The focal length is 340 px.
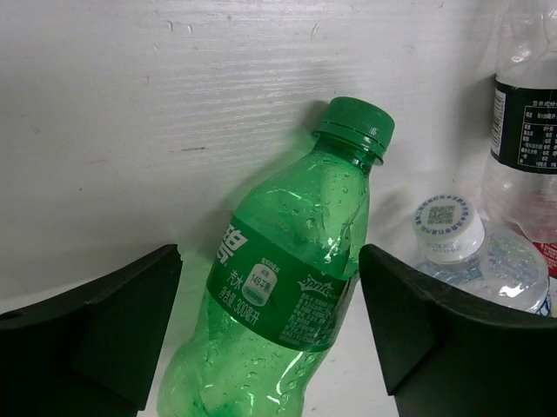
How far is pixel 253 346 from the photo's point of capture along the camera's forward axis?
0.410ft

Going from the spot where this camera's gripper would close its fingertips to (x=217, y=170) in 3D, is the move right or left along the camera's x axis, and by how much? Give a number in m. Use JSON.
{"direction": "left", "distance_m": 0.021}

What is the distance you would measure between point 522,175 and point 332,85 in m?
0.108

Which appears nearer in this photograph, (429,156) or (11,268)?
(11,268)

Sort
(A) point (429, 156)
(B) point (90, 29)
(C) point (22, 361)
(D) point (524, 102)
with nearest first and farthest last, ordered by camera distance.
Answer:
1. (C) point (22, 361)
2. (B) point (90, 29)
3. (D) point (524, 102)
4. (A) point (429, 156)

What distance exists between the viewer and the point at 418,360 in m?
0.085

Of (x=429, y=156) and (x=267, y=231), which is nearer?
(x=267, y=231)

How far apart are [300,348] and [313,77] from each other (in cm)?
10.8

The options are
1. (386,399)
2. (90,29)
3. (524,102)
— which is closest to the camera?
(90,29)

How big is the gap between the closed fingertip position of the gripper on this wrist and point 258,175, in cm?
3.3

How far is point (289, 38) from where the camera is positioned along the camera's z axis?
0.131 meters

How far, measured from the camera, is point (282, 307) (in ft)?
0.402

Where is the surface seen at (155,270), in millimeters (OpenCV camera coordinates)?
(-46, 21, 123)

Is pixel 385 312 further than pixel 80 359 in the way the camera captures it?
Yes

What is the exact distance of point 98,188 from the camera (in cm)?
12.7

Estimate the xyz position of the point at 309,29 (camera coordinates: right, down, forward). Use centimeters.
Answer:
(1.1, -7.2, 13.3)

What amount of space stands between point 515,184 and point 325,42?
0.123 m

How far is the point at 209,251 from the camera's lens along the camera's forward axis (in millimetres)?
158

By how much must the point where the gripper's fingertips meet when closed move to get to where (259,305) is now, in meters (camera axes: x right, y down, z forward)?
(-0.002, 0.017, -0.026)

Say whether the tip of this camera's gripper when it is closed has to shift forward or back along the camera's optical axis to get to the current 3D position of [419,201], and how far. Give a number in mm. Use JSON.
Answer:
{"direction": "forward", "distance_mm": 50}

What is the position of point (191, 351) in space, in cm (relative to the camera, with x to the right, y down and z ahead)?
(-3.6, 5.6, 13.8)

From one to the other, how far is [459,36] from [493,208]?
9.6cm

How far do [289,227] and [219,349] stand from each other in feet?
0.178

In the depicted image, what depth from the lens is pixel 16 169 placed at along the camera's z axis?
11.5 centimetres

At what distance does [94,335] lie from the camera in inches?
3.32

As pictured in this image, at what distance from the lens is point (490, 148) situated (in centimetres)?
20.4

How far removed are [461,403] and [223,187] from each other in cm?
11.2
